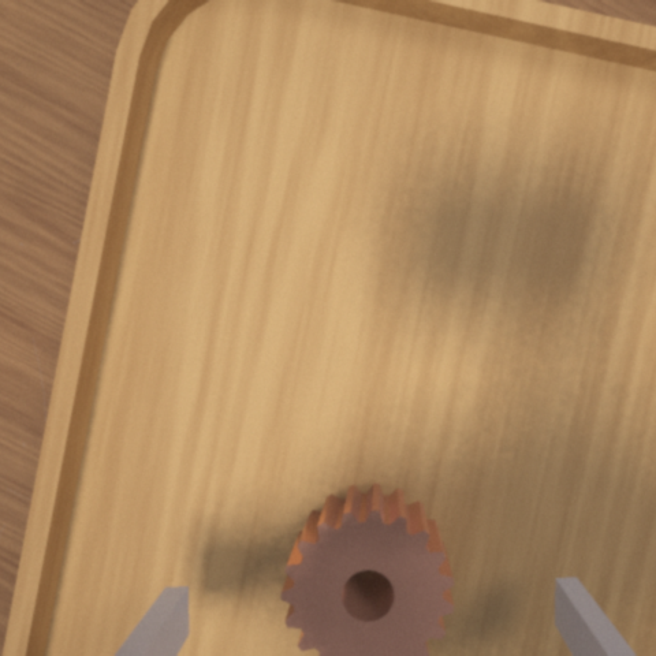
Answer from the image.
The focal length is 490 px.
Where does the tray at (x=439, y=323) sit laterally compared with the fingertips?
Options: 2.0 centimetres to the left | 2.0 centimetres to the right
2.0 centimetres to the right
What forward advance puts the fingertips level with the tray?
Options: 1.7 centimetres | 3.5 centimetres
1.7 centimetres
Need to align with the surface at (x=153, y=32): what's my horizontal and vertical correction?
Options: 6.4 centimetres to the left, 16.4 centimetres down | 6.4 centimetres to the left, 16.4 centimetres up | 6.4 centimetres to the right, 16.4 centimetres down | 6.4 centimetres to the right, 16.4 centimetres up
6.4 centimetres to the left, 16.4 centimetres up
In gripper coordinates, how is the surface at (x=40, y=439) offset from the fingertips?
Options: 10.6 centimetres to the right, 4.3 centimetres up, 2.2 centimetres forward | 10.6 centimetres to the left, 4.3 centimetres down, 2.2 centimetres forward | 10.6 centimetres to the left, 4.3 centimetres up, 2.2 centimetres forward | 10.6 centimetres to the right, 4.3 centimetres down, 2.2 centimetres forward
10.6 centimetres to the left, 4.3 centimetres up, 2.2 centimetres forward
